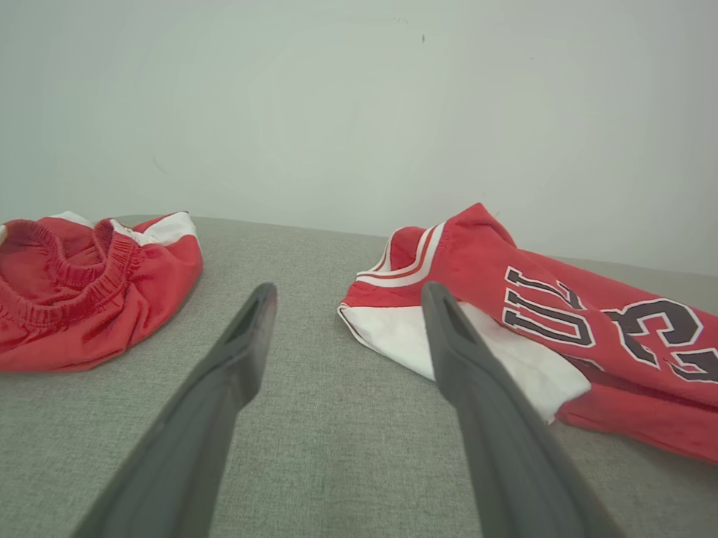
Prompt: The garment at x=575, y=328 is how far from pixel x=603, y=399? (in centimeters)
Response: About 4.8 centimeters

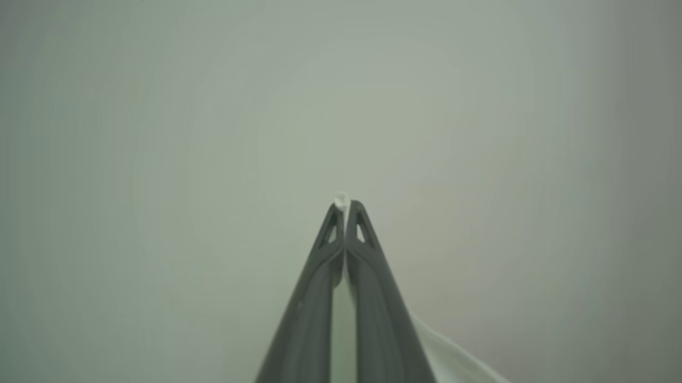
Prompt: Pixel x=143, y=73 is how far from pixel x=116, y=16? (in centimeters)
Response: About 6.5 centimeters

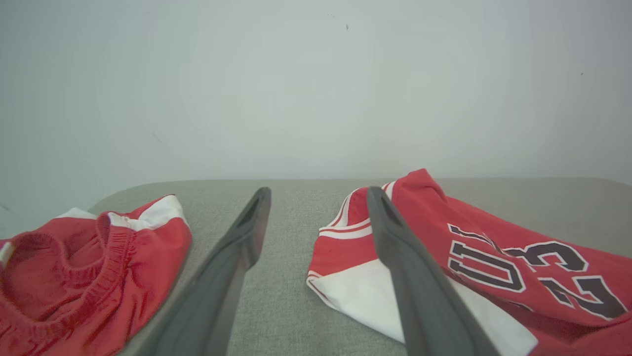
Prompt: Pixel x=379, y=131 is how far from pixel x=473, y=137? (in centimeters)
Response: About 23.0 centimeters

